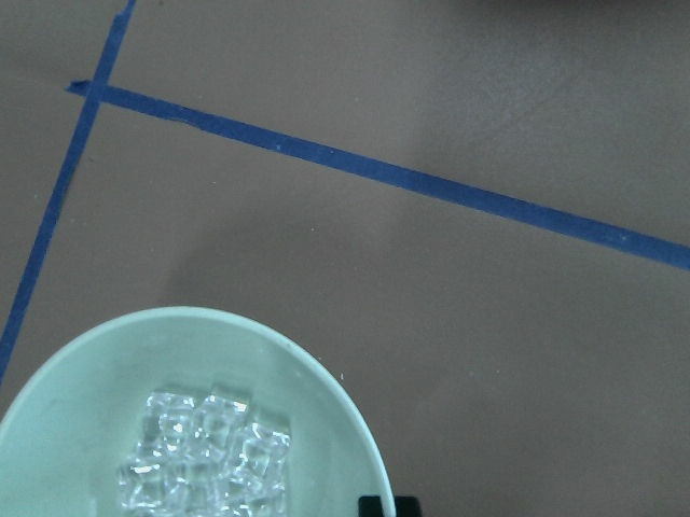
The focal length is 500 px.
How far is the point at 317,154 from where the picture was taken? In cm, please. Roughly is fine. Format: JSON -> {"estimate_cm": 25}
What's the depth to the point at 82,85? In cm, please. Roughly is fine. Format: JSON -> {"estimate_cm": 28}
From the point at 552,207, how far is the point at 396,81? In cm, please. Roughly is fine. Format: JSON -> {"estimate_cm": 10}
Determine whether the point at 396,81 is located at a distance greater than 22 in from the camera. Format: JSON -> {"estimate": false}
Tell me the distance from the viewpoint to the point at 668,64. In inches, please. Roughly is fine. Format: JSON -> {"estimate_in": 9}
